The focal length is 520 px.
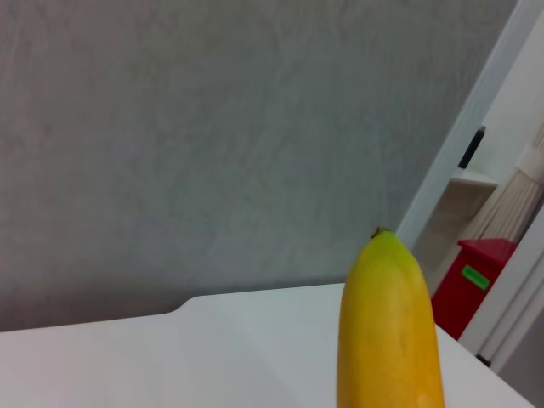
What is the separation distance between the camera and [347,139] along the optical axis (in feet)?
2.063

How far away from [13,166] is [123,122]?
9.6cm

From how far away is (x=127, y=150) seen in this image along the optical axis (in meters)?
0.478

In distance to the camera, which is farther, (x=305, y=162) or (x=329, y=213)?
(x=329, y=213)

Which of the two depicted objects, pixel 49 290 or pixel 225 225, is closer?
pixel 49 290

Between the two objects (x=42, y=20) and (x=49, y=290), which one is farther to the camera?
(x=49, y=290)

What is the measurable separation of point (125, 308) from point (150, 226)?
108 millimetres

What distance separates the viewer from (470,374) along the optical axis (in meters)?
0.679

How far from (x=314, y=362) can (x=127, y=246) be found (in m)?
0.239

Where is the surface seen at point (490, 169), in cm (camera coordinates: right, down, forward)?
(72.9, -11.9, 169.5)

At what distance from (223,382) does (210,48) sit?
1.021 ft

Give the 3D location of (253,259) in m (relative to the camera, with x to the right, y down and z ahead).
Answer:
(-0.016, 0.068, 0.658)

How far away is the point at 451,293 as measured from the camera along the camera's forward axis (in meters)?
1.629

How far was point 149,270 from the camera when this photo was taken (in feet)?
1.883

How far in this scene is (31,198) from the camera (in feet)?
1.482

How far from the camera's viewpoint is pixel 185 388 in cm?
47.2

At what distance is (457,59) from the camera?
658 millimetres
